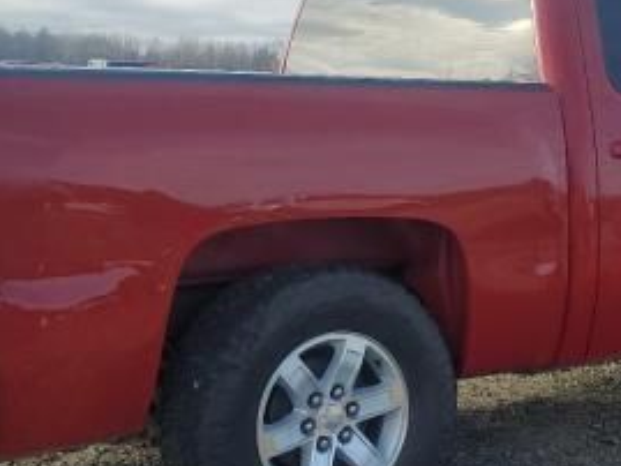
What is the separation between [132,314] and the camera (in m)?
3.18

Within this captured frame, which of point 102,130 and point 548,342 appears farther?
point 548,342

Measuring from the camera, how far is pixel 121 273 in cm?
315

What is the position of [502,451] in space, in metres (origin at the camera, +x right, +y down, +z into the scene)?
(0.73, 0.84, 4.59)

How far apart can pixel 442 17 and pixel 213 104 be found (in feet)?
5.28

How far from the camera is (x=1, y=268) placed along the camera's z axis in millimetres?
2983

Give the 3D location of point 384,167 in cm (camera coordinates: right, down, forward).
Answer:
(21, -19, 352)

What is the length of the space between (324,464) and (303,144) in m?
0.93

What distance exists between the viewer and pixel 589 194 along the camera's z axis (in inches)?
155

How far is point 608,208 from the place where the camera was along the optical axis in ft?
13.1

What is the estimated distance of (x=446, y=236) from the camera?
378 cm

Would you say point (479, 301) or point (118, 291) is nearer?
point (118, 291)

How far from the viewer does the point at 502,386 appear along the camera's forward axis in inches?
220

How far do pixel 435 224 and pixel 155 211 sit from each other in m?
0.96

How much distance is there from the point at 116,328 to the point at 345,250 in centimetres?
89

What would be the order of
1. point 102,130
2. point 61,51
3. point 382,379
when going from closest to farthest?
point 102,130
point 382,379
point 61,51

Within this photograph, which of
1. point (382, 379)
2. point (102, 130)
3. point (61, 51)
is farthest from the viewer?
point (61, 51)

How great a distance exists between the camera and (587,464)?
444 cm

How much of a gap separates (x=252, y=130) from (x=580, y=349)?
149 cm

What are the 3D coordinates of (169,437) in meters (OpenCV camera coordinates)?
(-0.38, 0.56, 3.36)

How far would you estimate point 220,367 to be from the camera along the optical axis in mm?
3312

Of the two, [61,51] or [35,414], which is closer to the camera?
[35,414]

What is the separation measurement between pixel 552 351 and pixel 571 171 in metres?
0.61
